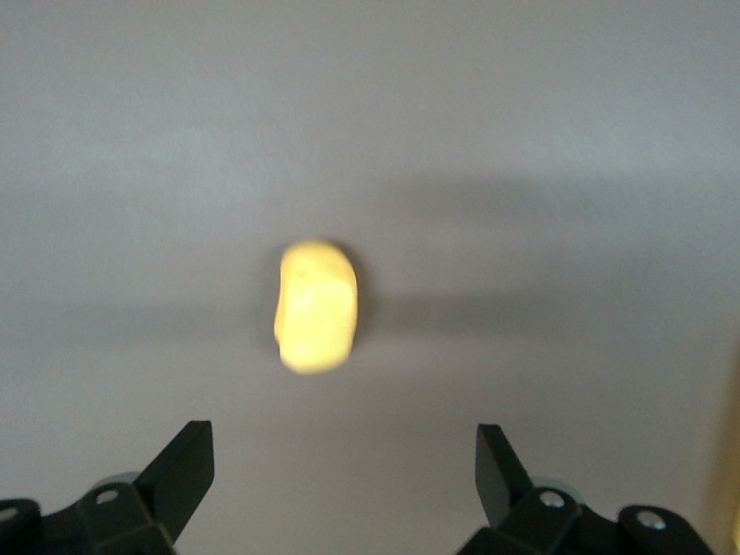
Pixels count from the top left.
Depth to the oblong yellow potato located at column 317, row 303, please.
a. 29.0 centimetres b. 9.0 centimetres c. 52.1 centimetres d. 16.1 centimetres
a.

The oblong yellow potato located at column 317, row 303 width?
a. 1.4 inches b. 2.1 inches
b.

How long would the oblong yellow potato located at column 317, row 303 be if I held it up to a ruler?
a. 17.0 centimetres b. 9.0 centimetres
b.

